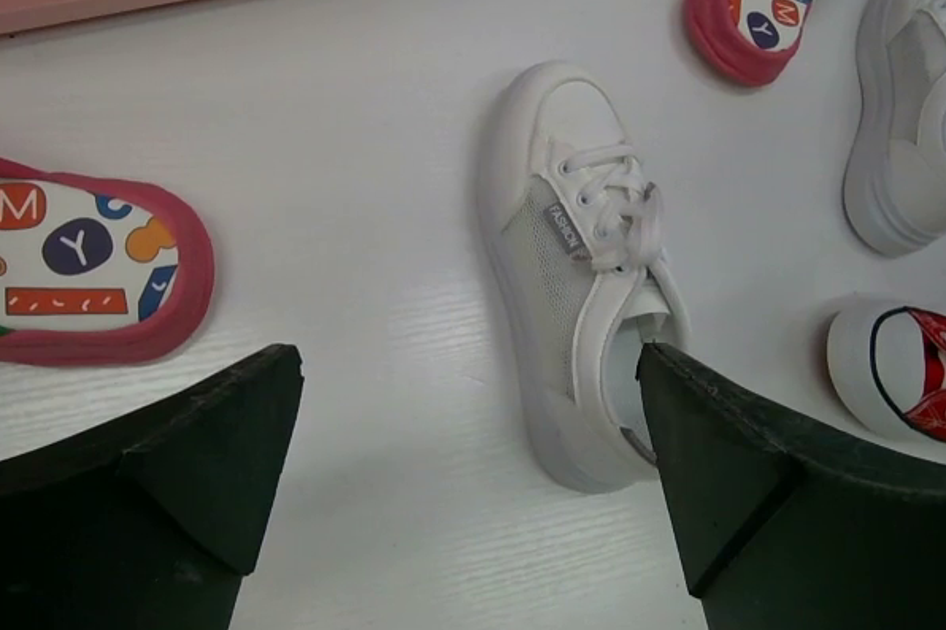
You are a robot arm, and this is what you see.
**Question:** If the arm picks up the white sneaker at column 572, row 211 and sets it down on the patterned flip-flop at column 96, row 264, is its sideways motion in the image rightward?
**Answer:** no

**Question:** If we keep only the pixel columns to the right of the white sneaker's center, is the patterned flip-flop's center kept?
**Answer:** no

